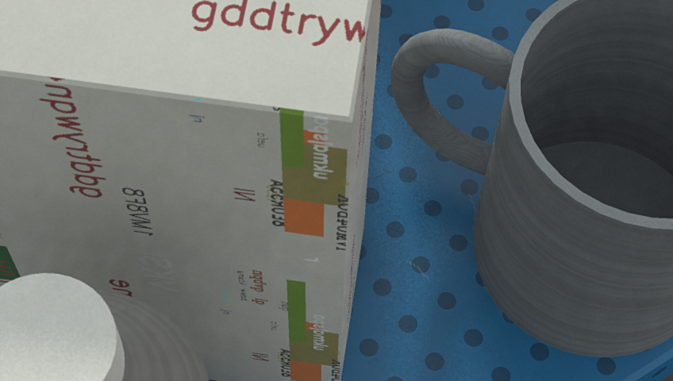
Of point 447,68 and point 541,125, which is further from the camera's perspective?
point 447,68

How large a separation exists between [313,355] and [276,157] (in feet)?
0.374

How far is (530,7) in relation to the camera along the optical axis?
48.2 cm

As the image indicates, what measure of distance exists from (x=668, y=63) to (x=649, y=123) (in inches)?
1.34

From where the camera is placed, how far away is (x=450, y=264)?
1.427ft

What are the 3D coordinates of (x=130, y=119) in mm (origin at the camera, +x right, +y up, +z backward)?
(-42, 15, -277)

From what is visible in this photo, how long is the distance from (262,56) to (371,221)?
176 millimetres

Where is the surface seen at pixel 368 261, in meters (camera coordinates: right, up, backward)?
(0.010, -0.023, -0.435)

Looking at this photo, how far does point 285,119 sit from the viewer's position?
0.879 feet

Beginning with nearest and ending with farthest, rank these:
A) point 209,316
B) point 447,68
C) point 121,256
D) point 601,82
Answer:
point 121,256 → point 209,316 → point 601,82 → point 447,68

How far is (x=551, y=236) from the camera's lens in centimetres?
36.7

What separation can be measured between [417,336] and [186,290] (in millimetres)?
97

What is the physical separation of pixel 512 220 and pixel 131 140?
0.446 ft

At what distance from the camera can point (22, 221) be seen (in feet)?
1.083

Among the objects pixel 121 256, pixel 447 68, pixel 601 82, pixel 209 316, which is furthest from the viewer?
pixel 447 68

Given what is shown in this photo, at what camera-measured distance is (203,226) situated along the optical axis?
31.8 cm

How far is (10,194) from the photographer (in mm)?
317

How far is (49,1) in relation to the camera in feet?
0.907

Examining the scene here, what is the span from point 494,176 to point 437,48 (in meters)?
0.040

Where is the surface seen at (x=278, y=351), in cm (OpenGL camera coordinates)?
(-1.6, -4.6, -38.4)

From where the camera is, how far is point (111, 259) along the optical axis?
1.127 feet
